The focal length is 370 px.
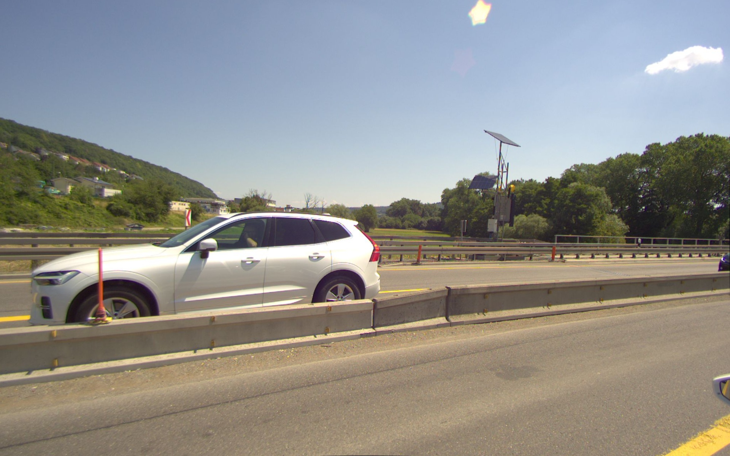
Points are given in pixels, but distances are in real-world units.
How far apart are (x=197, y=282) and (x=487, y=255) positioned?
1568cm

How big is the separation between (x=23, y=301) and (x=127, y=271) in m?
3.69

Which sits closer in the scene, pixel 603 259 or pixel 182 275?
pixel 182 275

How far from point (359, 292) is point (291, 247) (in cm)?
127

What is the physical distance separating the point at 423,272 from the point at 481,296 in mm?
5801

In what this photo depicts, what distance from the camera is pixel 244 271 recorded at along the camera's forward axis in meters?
4.98

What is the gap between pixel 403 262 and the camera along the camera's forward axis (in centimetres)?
1448

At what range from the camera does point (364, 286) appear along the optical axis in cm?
605

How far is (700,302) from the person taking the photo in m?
8.05

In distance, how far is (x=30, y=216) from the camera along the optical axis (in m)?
77.6

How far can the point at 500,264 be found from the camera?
49.5 ft

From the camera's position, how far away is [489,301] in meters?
6.00

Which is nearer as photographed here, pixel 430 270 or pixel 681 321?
pixel 681 321

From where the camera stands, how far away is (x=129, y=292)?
4573mm

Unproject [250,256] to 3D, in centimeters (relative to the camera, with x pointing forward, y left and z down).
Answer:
(506, 158, 34)

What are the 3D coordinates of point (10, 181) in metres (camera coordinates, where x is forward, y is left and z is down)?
(76.20, 72.79, -9.69)

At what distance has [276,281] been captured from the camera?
5223mm

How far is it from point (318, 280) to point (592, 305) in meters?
5.35

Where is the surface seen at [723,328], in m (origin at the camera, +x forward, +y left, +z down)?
(5.96, -5.67, 1.50)

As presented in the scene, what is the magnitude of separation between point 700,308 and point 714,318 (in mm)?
1054

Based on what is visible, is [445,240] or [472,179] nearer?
[445,240]

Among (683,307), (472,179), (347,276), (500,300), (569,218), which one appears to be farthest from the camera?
(569,218)

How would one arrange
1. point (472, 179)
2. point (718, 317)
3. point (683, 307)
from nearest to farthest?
point (718, 317) → point (683, 307) → point (472, 179)
